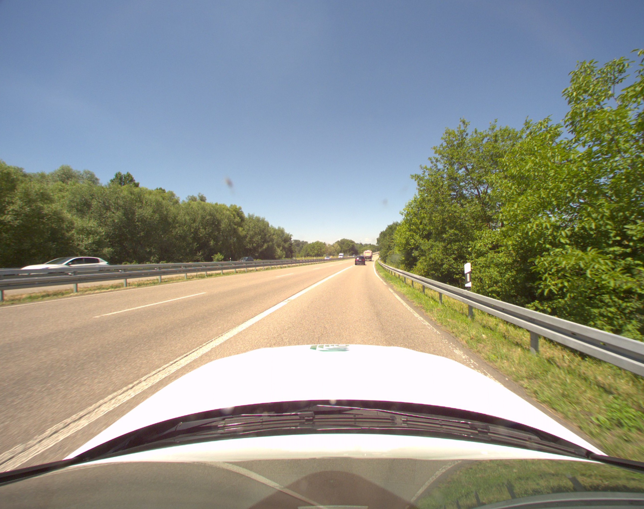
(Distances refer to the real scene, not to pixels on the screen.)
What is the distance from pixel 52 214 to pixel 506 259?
32.2m

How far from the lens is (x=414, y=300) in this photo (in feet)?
26.0

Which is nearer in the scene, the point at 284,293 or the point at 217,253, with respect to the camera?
the point at 284,293

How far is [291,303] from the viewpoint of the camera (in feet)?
25.1

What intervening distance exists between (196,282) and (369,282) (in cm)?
970

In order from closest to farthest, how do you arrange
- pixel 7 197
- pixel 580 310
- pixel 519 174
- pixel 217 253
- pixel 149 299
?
pixel 580 310, pixel 519 174, pixel 149 299, pixel 7 197, pixel 217 253

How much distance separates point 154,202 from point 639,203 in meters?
41.6

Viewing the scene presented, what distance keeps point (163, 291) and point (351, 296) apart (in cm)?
780

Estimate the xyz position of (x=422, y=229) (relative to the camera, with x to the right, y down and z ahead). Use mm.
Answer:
(7177, -1774, 18042)

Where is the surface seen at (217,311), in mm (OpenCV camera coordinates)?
(-2935, 1539, 6469)

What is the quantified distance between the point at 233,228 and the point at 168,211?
22759 mm

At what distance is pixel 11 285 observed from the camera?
308 inches

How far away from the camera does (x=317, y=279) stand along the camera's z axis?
610 inches

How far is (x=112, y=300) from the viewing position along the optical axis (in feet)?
25.9

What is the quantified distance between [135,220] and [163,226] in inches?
136

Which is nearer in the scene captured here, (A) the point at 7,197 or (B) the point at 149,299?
(B) the point at 149,299

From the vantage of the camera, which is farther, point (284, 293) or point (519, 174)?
point (284, 293)

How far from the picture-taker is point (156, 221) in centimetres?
3271

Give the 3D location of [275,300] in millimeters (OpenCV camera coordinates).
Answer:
(-1685, 1563, 7989)

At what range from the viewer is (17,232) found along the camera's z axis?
1875cm

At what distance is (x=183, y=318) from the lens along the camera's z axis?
18.7ft

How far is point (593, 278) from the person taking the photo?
3.86 meters

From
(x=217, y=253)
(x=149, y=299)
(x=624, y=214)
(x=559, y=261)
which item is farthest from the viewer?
(x=217, y=253)
